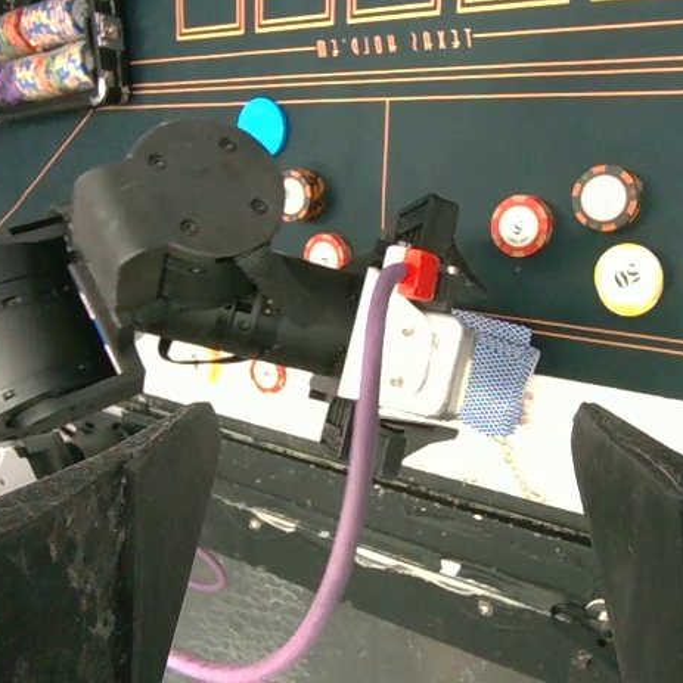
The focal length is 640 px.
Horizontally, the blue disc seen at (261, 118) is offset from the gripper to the left.
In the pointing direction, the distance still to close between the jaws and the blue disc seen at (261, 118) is 39 centimeters.
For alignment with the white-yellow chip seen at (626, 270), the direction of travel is right.
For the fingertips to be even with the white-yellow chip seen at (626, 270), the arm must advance 20 centimeters.
